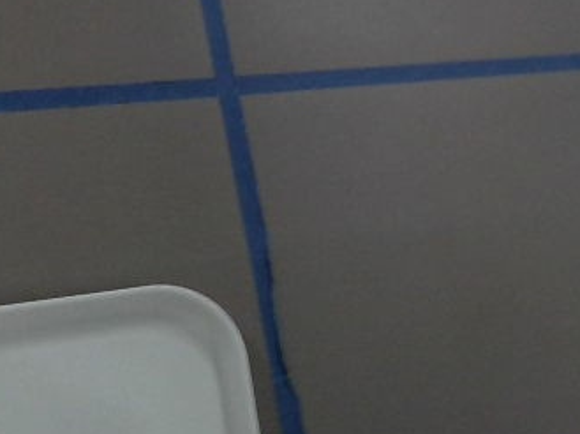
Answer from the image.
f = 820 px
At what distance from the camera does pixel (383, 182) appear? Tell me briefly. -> The distance from the camera to pixel (383, 182) is 38.5 centimeters.
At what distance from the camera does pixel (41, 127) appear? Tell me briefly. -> The distance from the camera to pixel (41, 127) is 35.6 centimeters.
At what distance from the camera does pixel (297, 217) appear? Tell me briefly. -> The distance from the camera to pixel (297, 217) is 36.8 centimeters.
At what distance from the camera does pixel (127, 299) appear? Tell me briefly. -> The distance from the camera to pixel (127, 299) is 33.0 centimeters.
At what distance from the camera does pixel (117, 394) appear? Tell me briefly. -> The distance from the camera to pixel (117, 394) is 32.2 centimeters.
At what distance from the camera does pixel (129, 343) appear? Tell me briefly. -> The distance from the camera to pixel (129, 343) is 33.1 centimeters.
